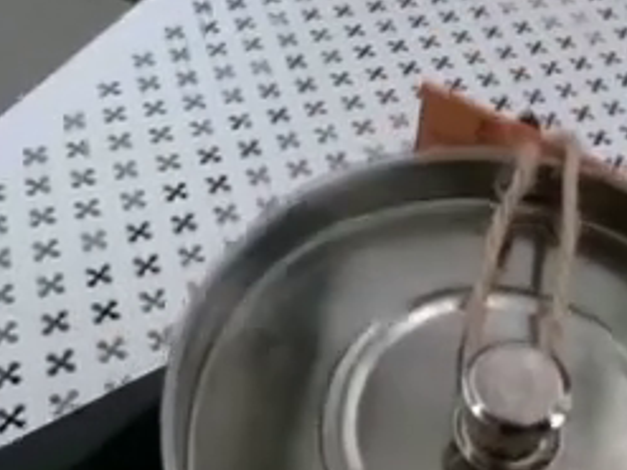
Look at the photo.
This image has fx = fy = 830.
Find the distance between pixel 371,8 and the camera. (in cm) Answer in a sentence. Relative to the camera, pixel 371,8 sits at a depth of 28.1 cm.
Please identify which of pixel 105,87 and pixel 615,389 is nearest the camera. Answer in a sentence. Pixel 105,87 and pixel 615,389 differ in depth, and the closer of them is pixel 615,389.
If I'm looking through this camera, how far away is pixel 354,125? (in cm) Answer in a sentence. The camera's distance to pixel 354,125 comes out to 24.3 cm.
What's the z-distance of pixel 110,448 from the camera? (in cm) Answer in a sentence. In this image, the depth of pixel 110,448 is roughly 8.4 cm.
From this vantage point, how far off is pixel 250,344? (in cm) Answer in a sentence. The camera sees pixel 250,344 at a depth of 9.3 cm.
i need the depth for pixel 308,252
(in cm) Answer in a sentence. Relative to the camera, pixel 308,252 sits at a depth of 10.0 cm.
Let me check the distance from pixel 371,8 to pixel 615,389. (in cm) Answer in a sentence. Taking depth into account, pixel 371,8 and pixel 615,389 are 21.3 cm apart.
